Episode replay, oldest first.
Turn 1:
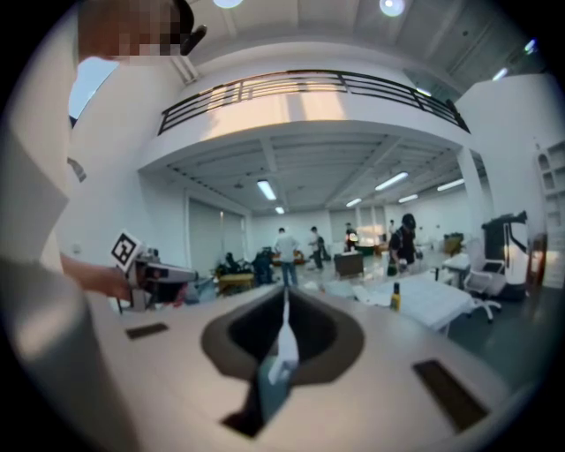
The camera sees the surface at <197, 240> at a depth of 297 centimeters.
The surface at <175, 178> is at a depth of 209 centimeters.
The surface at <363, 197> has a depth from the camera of 476 centimeters.
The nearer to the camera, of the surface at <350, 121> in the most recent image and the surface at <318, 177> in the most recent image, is the surface at <350, 121> in the most recent image.
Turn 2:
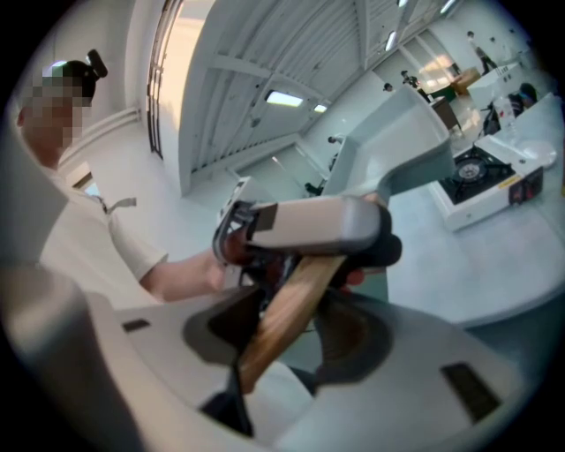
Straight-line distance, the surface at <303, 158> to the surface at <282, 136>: 127 centimeters.
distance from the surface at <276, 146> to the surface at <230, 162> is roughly 187 centimeters
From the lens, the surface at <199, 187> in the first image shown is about 287 centimeters away.
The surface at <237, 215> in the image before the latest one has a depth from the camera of 540 centimeters.
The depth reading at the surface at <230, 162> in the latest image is 274 centimeters.
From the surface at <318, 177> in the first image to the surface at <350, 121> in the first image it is 219 centimeters.
